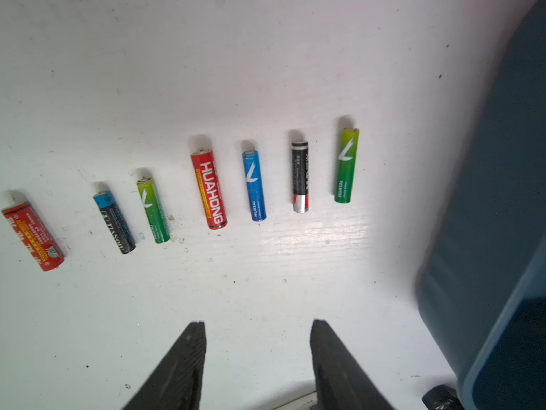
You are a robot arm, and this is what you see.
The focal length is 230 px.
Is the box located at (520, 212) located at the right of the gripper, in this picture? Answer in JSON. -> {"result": true}
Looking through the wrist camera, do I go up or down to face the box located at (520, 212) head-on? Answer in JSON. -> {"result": "up"}
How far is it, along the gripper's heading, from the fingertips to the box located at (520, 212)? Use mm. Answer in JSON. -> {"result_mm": 32}
